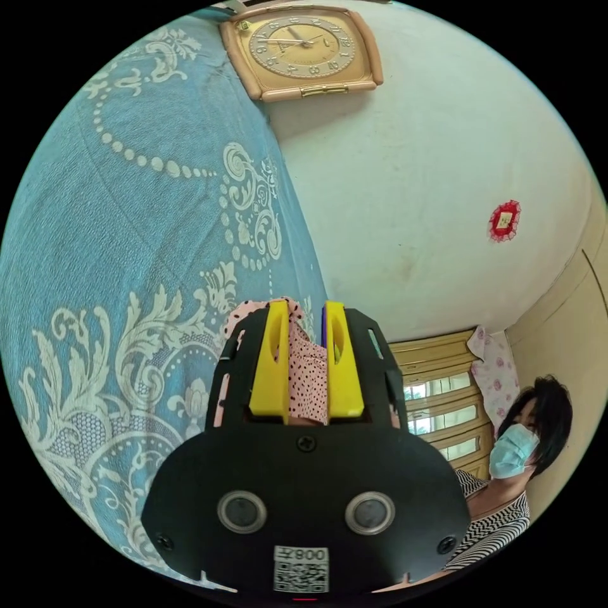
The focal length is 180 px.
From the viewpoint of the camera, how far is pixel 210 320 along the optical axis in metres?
0.197

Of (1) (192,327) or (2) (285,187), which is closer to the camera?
(1) (192,327)

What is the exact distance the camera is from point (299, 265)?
0.598 metres

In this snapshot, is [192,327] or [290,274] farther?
[290,274]

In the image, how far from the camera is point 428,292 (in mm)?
1218

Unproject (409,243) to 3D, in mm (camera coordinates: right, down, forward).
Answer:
(568, -364, 845)

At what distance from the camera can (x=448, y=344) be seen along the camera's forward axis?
5.949 feet

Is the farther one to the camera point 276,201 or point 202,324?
point 276,201

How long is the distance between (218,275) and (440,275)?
1.356 metres

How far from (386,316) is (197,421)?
165.6 centimetres

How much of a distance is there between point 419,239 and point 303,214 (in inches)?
25.25

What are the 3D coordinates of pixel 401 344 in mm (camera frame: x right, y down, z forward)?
(1214, 448, 2046)

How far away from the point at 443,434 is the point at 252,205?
255.5 cm

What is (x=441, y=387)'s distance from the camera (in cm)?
161.9

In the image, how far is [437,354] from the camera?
1810mm

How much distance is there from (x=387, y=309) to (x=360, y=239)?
81.5cm

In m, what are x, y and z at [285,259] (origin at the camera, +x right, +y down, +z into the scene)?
(-0.058, -0.136, 0.474)

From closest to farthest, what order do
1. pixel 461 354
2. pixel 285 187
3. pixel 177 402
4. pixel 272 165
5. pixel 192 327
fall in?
pixel 177 402 < pixel 192 327 < pixel 272 165 < pixel 285 187 < pixel 461 354

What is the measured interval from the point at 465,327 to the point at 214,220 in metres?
2.756

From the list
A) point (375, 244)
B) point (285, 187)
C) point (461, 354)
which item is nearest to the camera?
point (285, 187)

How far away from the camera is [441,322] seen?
5.383ft

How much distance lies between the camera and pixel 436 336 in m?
1.949

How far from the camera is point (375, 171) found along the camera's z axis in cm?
54.7
